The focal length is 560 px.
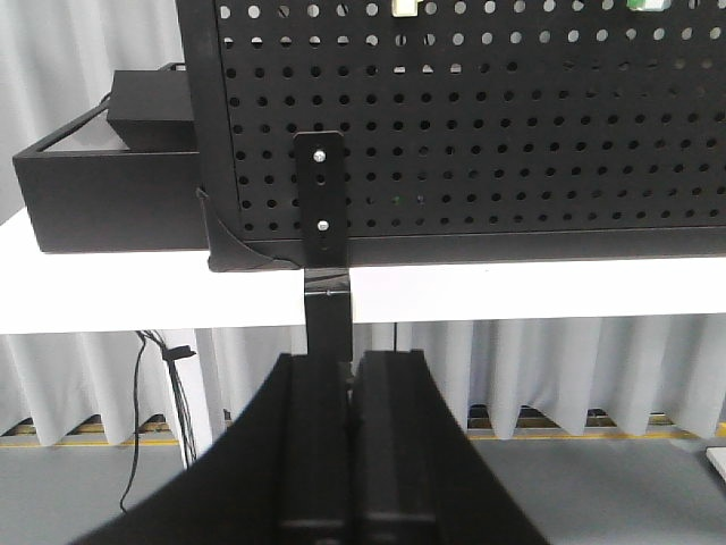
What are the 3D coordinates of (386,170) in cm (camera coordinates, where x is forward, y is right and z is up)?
(34.6, 2.3, 4.8)

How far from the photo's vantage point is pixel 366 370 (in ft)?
0.344

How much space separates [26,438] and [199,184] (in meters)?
1.293

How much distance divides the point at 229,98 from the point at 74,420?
130.1cm

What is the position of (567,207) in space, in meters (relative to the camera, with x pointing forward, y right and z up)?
(0.360, 0.141, 0.027)

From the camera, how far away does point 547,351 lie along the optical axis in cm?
130.8

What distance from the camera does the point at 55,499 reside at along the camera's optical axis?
1.220m

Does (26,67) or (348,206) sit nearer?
(348,206)

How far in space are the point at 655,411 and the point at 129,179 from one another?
143.3 cm

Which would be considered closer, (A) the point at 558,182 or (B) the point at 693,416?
(A) the point at 558,182

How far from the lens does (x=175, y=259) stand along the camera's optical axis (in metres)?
0.397

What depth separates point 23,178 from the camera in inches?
14.84

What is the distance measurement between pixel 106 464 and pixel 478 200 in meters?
1.265

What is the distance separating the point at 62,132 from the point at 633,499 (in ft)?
4.290

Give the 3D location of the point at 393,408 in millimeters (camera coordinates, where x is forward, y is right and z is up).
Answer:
(94, 7, -27)

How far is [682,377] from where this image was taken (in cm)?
132.7

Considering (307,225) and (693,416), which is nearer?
(307,225)

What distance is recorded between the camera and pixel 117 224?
394 millimetres

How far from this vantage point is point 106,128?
1.464 ft

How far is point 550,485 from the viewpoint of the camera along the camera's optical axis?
125.1 cm

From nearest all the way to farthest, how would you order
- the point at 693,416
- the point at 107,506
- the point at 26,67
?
the point at 26,67
the point at 107,506
the point at 693,416

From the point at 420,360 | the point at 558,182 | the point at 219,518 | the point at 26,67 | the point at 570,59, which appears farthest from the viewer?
the point at 26,67

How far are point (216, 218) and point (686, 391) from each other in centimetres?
136.0
